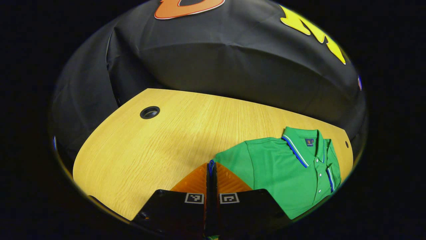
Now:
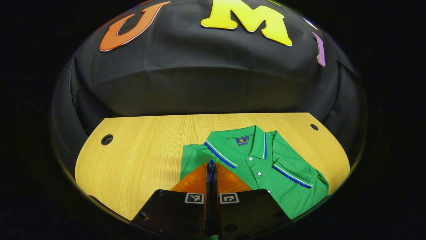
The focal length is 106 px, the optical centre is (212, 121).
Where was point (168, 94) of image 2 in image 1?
[242, 75]
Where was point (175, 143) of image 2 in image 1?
[251, 132]
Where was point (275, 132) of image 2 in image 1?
[329, 140]
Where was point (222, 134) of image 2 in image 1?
[296, 132]
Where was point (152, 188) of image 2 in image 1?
hidden
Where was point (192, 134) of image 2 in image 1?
[267, 125]
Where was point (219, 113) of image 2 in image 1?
[285, 110]
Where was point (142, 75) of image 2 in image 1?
[216, 47]
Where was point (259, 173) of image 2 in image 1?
[320, 174]
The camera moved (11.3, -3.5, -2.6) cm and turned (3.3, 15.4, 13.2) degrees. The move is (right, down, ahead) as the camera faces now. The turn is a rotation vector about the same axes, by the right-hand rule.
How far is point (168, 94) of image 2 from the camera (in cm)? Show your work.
Match in image 1: (242, 75)
Lens distortion: too large to triangulate
Depth ~ 29.3 cm
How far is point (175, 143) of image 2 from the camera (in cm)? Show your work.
Match in image 1: (251, 132)
Lens distortion: too large to triangulate
Depth ~ 23.4 cm
